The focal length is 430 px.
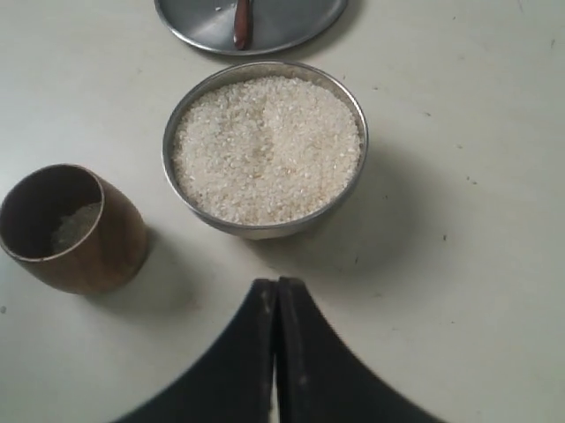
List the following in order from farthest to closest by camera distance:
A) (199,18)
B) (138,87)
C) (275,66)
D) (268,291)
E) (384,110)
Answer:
(199,18)
(138,87)
(384,110)
(275,66)
(268,291)

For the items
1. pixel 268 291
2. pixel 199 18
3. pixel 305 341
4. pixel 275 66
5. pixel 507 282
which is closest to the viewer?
pixel 305 341

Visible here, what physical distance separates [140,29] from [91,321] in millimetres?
291

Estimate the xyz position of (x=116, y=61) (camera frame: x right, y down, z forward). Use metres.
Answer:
(-0.160, -0.129, 0.426)

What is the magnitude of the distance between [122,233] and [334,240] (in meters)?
0.15

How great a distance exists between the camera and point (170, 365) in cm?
28.8

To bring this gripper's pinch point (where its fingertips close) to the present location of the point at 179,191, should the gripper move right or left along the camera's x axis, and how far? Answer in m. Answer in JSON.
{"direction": "left", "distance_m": 0.063}

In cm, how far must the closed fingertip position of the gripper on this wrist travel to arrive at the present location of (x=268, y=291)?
1.7

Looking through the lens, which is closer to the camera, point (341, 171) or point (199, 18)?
point (341, 171)

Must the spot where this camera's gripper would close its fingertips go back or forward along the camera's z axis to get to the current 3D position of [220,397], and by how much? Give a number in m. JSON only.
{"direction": "back", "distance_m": 0.056}

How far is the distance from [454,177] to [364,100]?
101mm

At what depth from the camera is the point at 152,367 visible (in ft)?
0.95

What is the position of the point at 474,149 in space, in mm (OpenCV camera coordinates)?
(153, -35, 346)

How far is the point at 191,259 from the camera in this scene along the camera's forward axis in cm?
32.1

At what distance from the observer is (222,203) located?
0.901ft

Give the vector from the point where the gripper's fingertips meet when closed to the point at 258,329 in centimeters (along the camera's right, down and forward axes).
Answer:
(-0.4, -0.5, -3.2)

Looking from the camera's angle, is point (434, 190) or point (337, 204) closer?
point (337, 204)

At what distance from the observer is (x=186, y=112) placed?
1.019 feet

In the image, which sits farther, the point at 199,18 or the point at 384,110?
the point at 199,18

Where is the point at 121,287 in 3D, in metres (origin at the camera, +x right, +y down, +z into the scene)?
(-0.115, 0.068, 0.316)

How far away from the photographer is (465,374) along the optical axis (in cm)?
27.1

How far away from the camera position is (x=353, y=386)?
6.9 centimetres

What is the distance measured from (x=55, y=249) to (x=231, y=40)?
24.1 cm

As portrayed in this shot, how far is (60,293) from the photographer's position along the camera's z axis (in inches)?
12.52

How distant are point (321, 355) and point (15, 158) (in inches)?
15.26

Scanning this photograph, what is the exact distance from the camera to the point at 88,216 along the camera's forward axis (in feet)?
1.01

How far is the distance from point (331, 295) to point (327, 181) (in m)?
0.08
